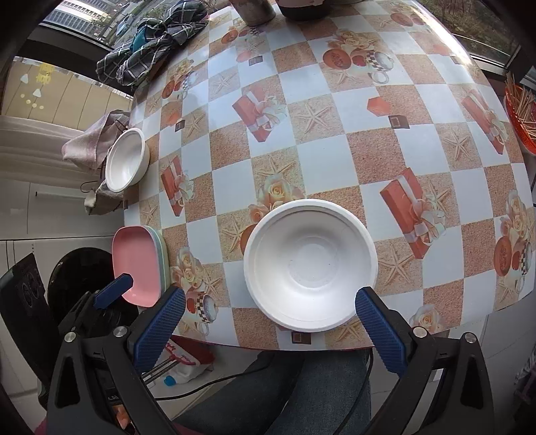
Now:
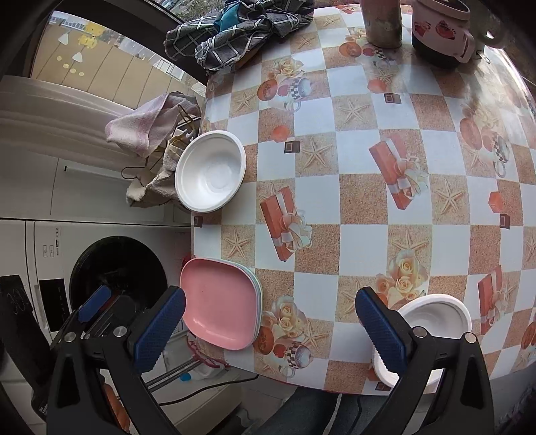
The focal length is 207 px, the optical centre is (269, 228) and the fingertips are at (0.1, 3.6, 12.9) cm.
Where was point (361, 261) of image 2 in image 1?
[233, 197]
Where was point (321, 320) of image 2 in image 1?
[213, 264]
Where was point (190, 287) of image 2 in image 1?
[122, 259]
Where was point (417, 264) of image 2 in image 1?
[288, 186]
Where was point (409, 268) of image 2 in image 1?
[280, 192]
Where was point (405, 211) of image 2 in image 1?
[265, 142]
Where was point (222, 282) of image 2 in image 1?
[141, 249]
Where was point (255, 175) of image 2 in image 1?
[157, 156]
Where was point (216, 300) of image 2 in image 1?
[140, 267]
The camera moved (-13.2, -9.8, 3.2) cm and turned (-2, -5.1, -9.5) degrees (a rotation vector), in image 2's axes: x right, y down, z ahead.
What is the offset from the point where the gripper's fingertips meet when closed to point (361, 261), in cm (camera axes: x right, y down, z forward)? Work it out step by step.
In image 1: (233, 197)
Lens distortion: too large to triangulate
Depth by eye ≈ 23.9 cm
Right of the camera ≈ 11.5 cm
Down from the camera ≈ 4.2 cm
From the fingertips = (right, down, depth) − fingertips = (11.5, 4.2, 23.9) − (0.1, 3.6, 12.9) = (11.4, 0.6, 11.0) cm
Would closing now pinch that exact spot? no
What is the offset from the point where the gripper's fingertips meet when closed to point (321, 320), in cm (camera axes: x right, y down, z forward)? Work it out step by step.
In image 1: (213, 264)
Lens distortion: too large to triangulate
Depth by eye ≈ 25.7 cm
Right of the camera ≈ 7.2 cm
Down from the camera ≈ 12.7 cm
From the fingertips = (right, down, depth) − fingertips = (7.2, 12.7, 25.7) − (0.1, 3.6, 12.9) = (7.1, 9.1, 12.8) cm
Would closing now pinch that exact spot? no
